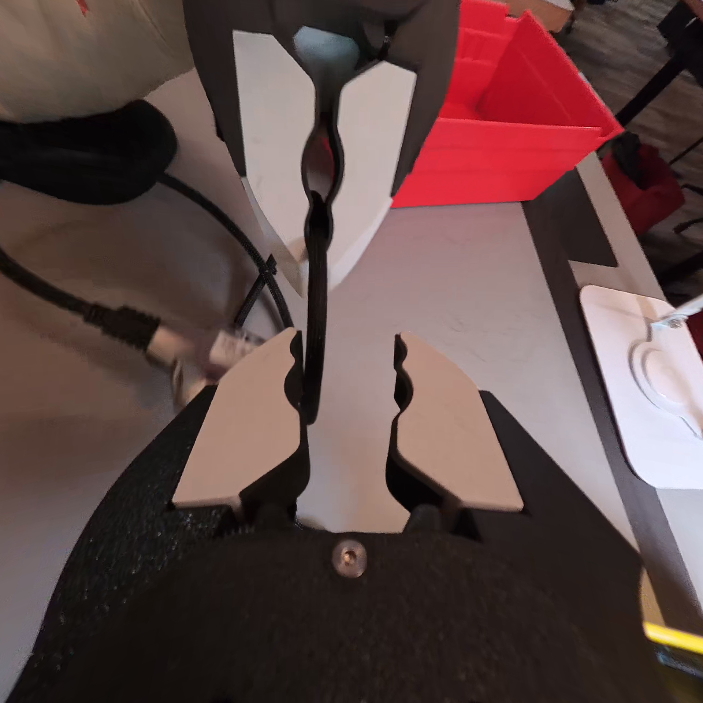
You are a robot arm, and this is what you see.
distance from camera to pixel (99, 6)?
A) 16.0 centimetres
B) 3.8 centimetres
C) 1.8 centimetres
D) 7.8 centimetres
A)

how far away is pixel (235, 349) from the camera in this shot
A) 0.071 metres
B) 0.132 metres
B)

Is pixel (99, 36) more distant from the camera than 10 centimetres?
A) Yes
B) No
A)

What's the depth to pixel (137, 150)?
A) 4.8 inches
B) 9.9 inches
B)

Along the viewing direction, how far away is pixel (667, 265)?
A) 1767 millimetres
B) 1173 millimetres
A)

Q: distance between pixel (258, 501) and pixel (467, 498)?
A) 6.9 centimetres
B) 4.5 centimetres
B)

